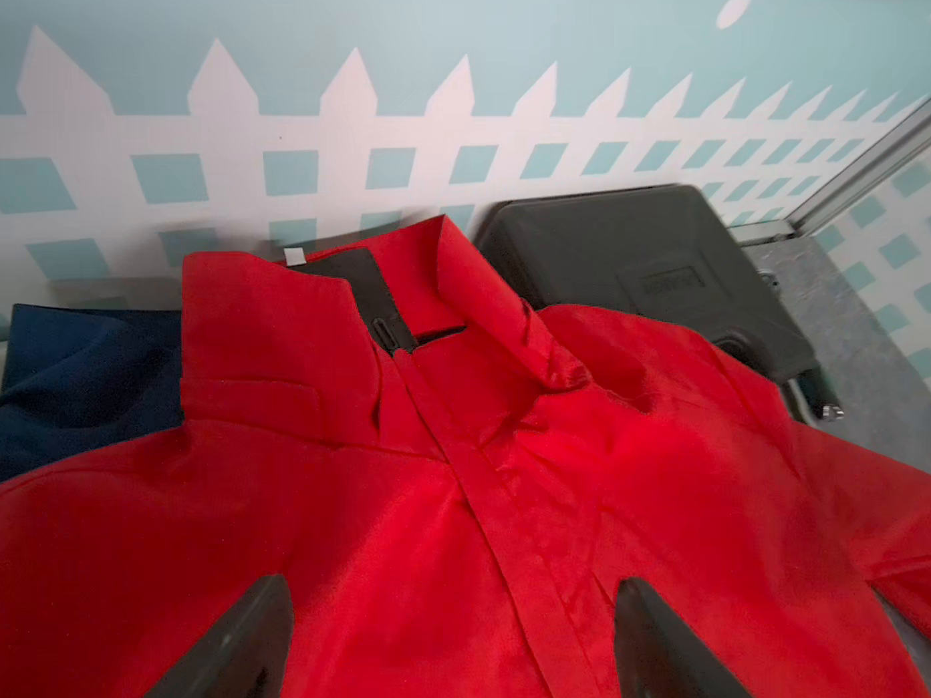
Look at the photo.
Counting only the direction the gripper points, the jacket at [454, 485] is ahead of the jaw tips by 0.100 m.
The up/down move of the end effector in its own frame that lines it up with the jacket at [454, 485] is 0.061 m down.
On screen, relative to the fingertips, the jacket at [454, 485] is higher.
